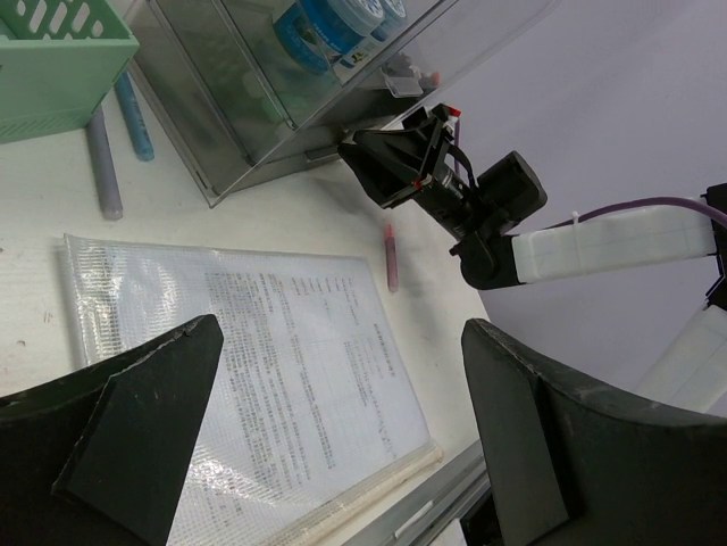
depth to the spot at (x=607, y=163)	71.7cm
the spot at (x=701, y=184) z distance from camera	64.6cm
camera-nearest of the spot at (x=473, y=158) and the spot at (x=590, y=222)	The spot at (x=590, y=222)
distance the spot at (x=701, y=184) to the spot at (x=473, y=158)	35.8cm
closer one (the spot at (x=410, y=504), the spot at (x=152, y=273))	The spot at (x=152, y=273)
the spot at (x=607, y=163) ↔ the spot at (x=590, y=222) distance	33.1cm
